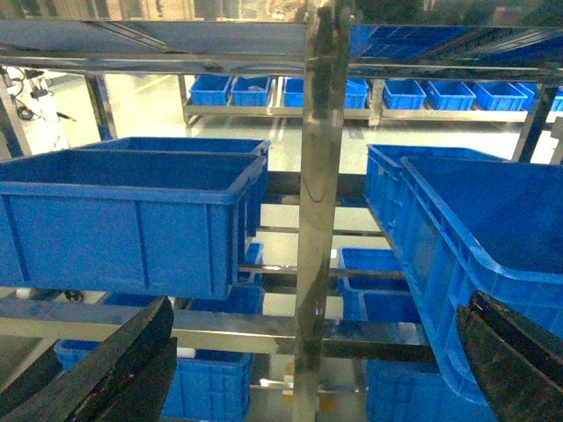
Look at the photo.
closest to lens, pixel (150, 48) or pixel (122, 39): pixel (122, 39)
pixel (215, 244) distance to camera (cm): 50.7
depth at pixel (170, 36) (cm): 41.1
